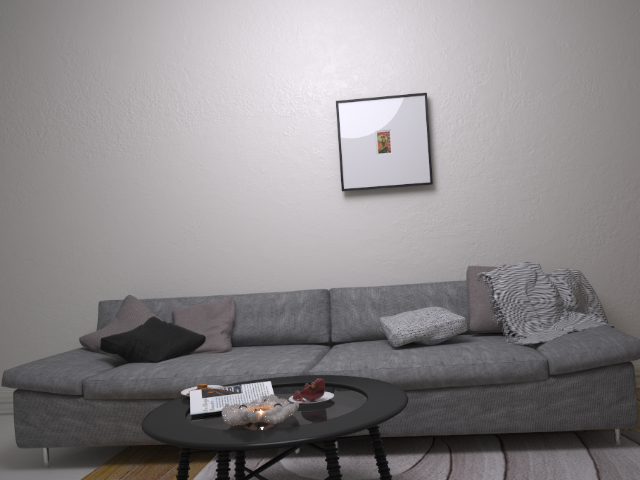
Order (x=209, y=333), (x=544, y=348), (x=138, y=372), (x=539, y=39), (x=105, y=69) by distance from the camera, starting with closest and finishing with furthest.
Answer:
(x=544, y=348), (x=138, y=372), (x=209, y=333), (x=539, y=39), (x=105, y=69)

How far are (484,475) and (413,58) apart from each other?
2.57 meters

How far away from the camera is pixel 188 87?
166 inches

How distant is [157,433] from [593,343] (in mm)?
1922

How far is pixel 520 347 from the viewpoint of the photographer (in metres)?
2.95

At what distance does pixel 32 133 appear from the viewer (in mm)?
4386

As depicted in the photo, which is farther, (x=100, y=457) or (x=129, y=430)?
(x=100, y=457)

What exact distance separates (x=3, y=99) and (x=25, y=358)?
179cm

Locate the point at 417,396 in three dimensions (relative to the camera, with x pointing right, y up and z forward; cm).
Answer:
(44, -71, 281)

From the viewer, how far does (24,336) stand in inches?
173

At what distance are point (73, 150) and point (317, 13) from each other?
74.2 inches

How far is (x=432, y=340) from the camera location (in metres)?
3.13

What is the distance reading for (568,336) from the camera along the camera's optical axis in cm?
298

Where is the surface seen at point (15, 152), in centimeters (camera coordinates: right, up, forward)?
(-209, 60, 441)

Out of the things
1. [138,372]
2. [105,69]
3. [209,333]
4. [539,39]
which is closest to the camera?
[138,372]

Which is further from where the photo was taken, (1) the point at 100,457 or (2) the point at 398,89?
(2) the point at 398,89

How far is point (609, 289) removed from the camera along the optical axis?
3.76 meters

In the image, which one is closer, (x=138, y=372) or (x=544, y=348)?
(x=544, y=348)

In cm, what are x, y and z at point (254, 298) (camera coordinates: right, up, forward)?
(-39, -35, 379)

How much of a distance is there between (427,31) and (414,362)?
219 centimetres

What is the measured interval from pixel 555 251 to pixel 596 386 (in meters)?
1.29

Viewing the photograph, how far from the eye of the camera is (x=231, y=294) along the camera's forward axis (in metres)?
3.86

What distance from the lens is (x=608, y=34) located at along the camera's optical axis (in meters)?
3.76
